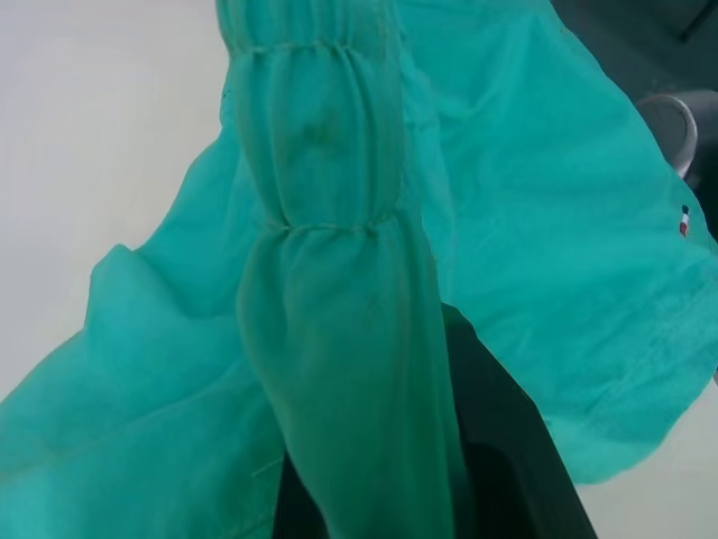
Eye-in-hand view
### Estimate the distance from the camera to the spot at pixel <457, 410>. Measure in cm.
6.1

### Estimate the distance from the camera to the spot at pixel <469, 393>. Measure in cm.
6.2

